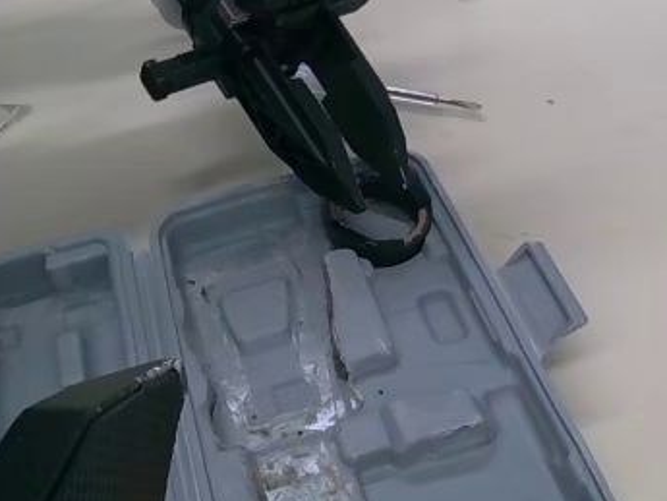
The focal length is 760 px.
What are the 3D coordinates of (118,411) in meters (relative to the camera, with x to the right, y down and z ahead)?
(-0.022, 0.017, 0.080)

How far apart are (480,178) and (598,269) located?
0.071 m

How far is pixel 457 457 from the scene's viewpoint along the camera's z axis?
0.252m

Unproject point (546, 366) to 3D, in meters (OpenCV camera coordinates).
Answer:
(0.080, 0.043, 0.279)

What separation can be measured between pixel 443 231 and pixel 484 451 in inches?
3.85

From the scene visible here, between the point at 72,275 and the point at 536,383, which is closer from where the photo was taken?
the point at 536,383

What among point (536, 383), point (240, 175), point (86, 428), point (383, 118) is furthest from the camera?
point (240, 175)

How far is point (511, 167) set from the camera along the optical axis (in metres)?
0.352

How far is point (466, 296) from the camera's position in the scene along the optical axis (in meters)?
0.295

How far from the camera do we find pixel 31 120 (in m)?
0.413

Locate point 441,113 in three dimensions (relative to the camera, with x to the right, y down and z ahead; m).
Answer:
(0.054, -0.068, 0.382)

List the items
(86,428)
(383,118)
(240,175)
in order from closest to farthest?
(86,428)
(383,118)
(240,175)

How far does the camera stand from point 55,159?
0.389 meters

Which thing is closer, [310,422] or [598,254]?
[310,422]

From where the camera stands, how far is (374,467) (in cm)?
25.3

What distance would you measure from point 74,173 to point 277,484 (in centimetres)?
20.4

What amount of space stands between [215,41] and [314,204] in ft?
0.256

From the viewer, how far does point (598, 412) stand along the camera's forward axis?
0.265 metres

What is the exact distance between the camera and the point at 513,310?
0.281m

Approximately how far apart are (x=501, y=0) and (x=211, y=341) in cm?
27.7

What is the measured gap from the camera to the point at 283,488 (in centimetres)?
25.1

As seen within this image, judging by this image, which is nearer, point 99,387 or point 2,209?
point 99,387
